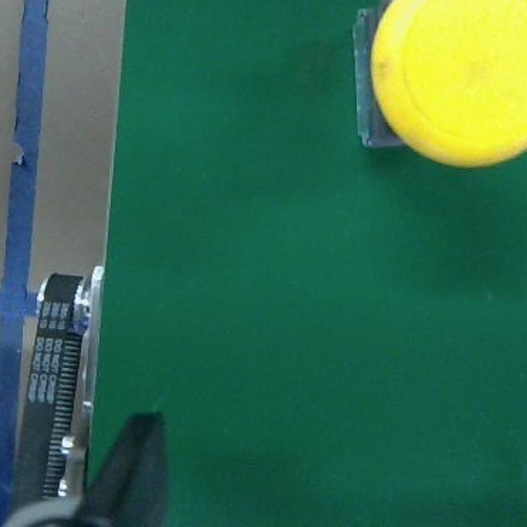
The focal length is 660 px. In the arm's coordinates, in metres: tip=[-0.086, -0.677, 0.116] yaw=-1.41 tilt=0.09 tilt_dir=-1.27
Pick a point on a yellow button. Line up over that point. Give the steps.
Yellow button: at (472, 61)
Where the gripper would land: (339, 360)
Offset right in the image ≈ 0.022 m
Offset up in the image ≈ 0.086 m
Image right, in the arm's axes = (cos(yaw), sin(yaw)) = (cos(-1.41), sin(-1.41)) = (0.160, -0.987)
Image up, in the arm's axes = (-sin(yaw), cos(yaw)) = (0.987, 0.160)
Move = offset right × image right + offset up × image up = 0.022 × (0.160, -0.987) + 0.086 × (0.987, 0.160) = (0.088, -0.008) m
Goal = tip + move = (-0.086, -0.677) + (0.088, -0.008) = (0.002, -0.685) m
Distance to move = √(0.088² + (-0.008)²) = 0.088 m
Lined up before the move (within 0.02 m)? 0.088 ≥ 0.02, so no
